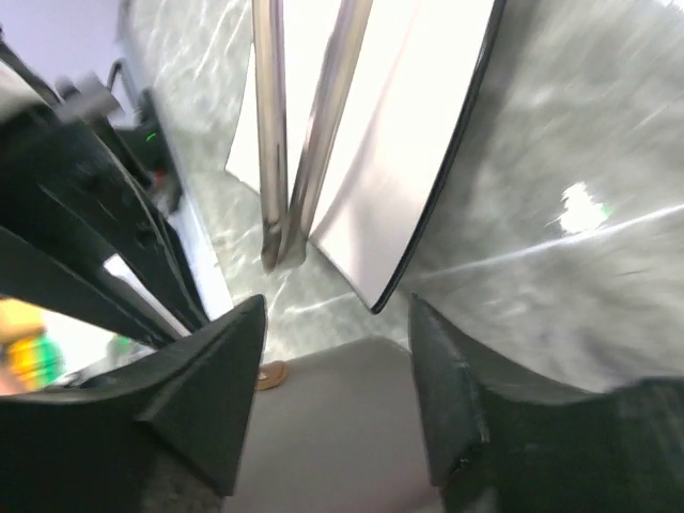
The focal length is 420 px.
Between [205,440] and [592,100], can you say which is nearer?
[205,440]

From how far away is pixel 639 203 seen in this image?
5.72 inches

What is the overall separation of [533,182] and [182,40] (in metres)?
0.473

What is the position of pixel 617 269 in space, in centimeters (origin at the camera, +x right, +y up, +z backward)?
(9.8, -0.6, -15.4)

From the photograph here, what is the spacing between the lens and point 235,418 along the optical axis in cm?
11.4

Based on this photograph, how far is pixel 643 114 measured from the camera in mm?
142

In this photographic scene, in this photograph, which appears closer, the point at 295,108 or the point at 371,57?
the point at 371,57

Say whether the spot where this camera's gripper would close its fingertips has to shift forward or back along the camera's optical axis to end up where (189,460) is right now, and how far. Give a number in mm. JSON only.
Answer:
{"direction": "back", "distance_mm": 67}

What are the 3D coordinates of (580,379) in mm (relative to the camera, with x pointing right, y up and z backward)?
(93, -51, -168)

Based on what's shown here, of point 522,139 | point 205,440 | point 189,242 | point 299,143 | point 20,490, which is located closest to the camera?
point 20,490

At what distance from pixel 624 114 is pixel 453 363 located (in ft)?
0.391

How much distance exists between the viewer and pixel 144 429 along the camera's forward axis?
2.57 inches

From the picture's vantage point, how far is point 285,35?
0.290 m

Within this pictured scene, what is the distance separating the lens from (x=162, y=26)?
54.4 cm

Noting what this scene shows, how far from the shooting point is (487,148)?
0.623ft

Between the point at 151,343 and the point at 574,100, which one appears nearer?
the point at 574,100

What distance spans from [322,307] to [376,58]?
0.568 ft

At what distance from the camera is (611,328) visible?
157 millimetres

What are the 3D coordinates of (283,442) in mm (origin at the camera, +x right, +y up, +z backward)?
(-26, -73, -163)

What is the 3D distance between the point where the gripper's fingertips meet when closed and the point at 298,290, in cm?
19.3

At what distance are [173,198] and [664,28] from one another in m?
0.538

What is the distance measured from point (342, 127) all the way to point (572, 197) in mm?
139

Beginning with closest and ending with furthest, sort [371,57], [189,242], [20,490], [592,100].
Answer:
1. [20,490]
2. [592,100]
3. [371,57]
4. [189,242]

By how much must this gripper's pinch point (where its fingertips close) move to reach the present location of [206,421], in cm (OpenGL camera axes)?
(-2.6, -1.9, 5.7)

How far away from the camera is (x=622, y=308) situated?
153 mm

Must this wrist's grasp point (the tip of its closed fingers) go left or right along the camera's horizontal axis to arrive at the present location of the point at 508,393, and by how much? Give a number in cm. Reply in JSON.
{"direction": "right", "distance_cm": 3.0}

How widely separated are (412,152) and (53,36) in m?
0.772
